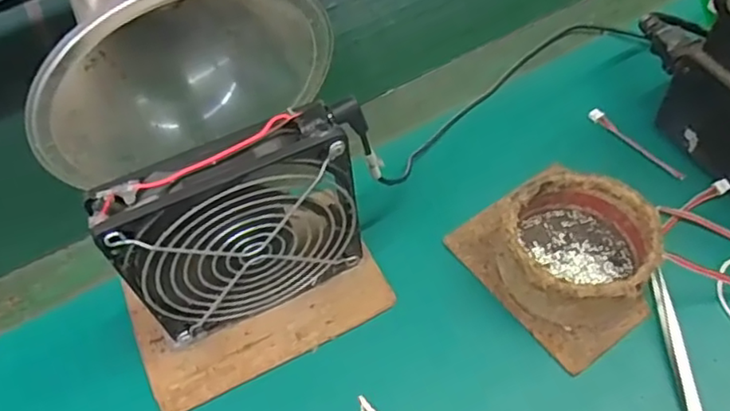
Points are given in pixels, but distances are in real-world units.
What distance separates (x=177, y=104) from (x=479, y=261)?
21.3cm

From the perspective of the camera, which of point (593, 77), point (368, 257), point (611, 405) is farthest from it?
point (593, 77)

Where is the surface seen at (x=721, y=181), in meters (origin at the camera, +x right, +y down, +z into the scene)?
(0.225, -0.015, 0.388)

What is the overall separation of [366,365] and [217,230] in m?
0.116

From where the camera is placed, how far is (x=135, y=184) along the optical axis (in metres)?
0.275

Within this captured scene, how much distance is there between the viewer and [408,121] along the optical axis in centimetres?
45.6

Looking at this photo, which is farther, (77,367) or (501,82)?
(501,82)

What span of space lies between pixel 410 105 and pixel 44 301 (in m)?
0.283

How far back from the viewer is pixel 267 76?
1.321 ft

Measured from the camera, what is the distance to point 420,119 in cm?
45.6

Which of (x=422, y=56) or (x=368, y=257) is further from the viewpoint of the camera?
(x=422, y=56)

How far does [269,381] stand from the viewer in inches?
13.46

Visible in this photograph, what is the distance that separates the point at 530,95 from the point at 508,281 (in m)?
0.164

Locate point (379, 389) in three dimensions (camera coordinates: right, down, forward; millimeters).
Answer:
(8, 101, 337)

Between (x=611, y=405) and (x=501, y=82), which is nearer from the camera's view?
(x=611, y=405)

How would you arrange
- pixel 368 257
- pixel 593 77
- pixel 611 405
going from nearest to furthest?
pixel 611 405 → pixel 368 257 → pixel 593 77

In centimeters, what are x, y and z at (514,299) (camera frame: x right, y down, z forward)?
(8.7, 5.5, 35.8)

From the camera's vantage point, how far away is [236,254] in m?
0.310

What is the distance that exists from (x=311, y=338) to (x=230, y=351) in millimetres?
47

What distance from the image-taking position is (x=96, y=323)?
0.365 m

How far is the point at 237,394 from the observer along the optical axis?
33.9 cm

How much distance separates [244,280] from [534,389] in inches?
6.55

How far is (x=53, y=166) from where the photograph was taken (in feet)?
1.104
